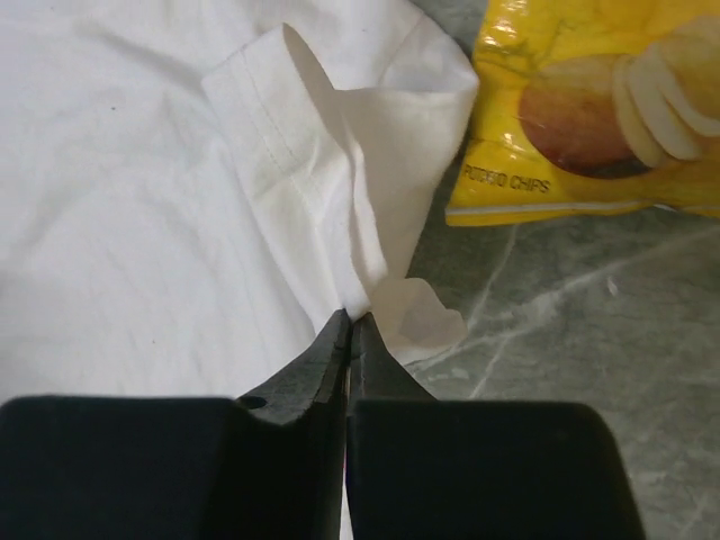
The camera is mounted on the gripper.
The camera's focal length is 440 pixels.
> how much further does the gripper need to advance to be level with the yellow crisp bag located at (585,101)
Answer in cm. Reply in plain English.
Only counting the approach direction, the yellow crisp bag located at (585,101) is forward of the fingertip plane by 5.9 cm.
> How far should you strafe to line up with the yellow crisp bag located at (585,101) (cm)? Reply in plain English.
Seen from the wrist camera, the yellow crisp bag located at (585,101) is offset from the fingertips by 7.9 cm to the right.
